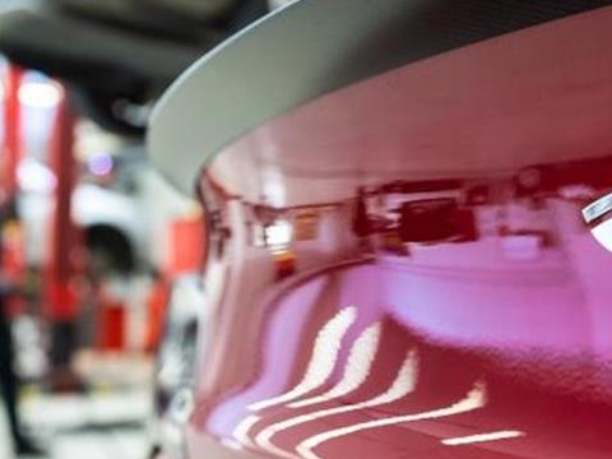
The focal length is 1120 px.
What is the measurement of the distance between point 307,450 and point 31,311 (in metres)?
8.40

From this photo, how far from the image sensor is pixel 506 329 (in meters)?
0.62

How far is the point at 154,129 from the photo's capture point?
1085 mm

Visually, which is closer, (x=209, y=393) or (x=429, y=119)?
(x=429, y=119)

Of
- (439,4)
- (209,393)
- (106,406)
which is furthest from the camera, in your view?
(106,406)

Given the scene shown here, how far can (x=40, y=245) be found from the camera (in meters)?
10.3

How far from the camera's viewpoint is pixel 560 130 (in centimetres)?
59

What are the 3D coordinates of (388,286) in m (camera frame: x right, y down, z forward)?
(0.05, 0.04, 0.71)

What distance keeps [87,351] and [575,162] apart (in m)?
11.1

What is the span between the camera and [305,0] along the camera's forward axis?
29.6 inches

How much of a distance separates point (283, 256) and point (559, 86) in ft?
1.02

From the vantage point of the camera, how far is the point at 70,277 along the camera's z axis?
717 centimetres

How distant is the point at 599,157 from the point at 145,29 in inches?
127

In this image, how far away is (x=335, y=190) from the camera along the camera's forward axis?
2.52 ft

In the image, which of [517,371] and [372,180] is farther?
[372,180]

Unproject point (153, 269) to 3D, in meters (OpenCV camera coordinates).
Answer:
(-1.57, 0.41, 11.77)

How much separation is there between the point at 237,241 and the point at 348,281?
20 cm

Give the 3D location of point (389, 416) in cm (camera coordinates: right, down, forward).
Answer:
(5, 11, 68)

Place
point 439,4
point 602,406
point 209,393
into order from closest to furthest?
1. point 602,406
2. point 439,4
3. point 209,393

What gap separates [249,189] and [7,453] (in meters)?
4.40

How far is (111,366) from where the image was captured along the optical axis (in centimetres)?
1005

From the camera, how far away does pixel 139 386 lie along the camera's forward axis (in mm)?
7975

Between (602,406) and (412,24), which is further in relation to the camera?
(412,24)
